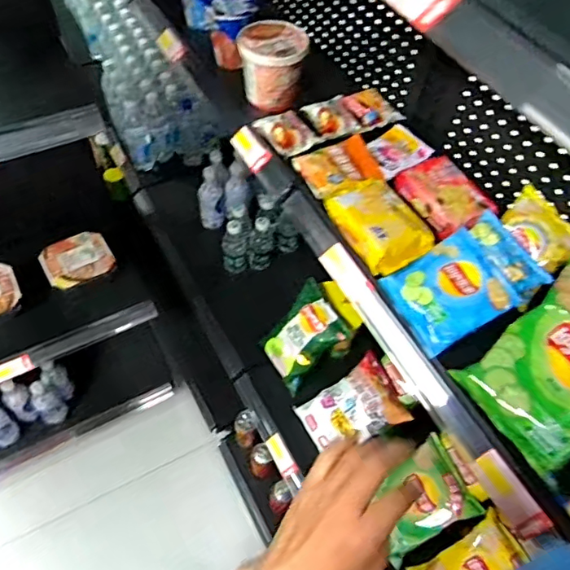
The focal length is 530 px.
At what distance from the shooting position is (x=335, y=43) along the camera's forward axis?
1026mm

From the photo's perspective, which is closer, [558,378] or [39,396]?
[558,378]

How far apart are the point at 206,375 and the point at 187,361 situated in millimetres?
74

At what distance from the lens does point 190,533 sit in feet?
4.790

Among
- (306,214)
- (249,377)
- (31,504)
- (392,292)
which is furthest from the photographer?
(31,504)

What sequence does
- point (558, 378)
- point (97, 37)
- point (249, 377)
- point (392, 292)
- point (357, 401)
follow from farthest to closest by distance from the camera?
point (97, 37)
point (249, 377)
point (357, 401)
point (392, 292)
point (558, 378)

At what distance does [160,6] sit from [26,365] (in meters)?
0.900

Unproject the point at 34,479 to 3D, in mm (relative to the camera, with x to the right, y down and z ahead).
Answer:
(-695, 539, 1479)

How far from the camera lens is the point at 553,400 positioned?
57.4 centimetres

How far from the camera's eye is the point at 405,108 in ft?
3.063

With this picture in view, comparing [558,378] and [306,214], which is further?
[306,214]

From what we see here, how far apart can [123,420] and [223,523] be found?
436mm

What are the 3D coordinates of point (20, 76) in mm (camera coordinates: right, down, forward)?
(-544, -429, 1085)

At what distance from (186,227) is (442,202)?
93.8 cm

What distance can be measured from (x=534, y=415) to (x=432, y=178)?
38.5 cm

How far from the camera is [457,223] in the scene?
0.750 m

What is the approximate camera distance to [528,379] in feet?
1.947

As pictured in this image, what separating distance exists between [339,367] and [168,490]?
648 mm

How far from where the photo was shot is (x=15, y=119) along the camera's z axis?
3.664 ft

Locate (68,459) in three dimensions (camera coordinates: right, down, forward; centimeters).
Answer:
(-62.4, 50.4, 153.6)

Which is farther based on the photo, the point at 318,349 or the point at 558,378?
the point at 318,349

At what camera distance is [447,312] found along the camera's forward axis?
680 mm

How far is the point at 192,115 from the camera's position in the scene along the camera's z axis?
62.30 inches
